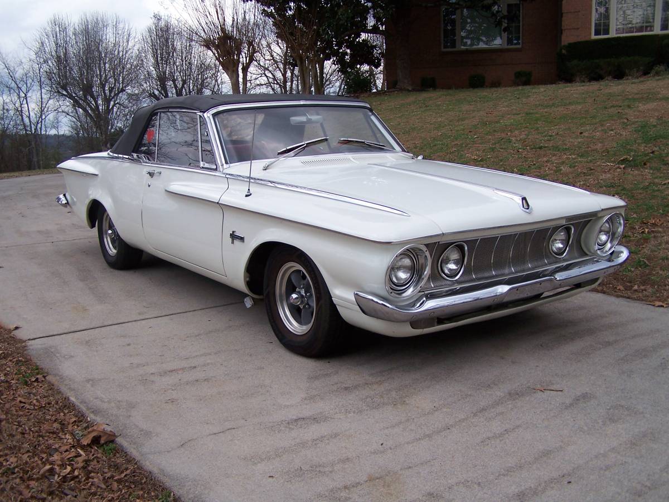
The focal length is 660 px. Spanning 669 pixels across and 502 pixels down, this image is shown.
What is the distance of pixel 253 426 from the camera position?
10.6ft

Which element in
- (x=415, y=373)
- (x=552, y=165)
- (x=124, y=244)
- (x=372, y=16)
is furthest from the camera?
(x=372, y=16)

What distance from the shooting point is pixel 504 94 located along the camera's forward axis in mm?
16016

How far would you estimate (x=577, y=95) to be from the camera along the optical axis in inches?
539

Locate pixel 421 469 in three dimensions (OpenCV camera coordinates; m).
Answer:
(0.37, 0.94, 2.82)

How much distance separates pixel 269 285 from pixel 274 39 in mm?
20118

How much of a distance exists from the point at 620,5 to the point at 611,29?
0.79 meters

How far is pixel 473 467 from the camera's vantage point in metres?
2.81

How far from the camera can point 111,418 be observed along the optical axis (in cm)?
329

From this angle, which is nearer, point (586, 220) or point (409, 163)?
point (586, 220)

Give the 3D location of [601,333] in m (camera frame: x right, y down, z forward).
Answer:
(1.79, 0.55, 4.41)

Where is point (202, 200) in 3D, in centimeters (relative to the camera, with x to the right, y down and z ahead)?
(-93, -36, 465)

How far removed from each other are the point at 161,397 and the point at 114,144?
3729 mm

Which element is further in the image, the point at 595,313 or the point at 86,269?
the point at 86,269

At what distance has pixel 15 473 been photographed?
2.73 metres

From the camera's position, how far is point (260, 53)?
22656 mm

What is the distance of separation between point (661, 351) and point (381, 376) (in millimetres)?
1752

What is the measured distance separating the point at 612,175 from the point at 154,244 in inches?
219

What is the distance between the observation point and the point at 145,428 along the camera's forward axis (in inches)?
126

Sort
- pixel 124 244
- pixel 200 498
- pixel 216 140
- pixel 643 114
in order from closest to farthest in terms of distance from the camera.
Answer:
pixel 200 498 < pixel 216 140 < pixel 124 244 < pixel 643 114

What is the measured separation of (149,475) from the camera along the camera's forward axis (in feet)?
9.14

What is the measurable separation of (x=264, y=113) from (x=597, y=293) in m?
3.07
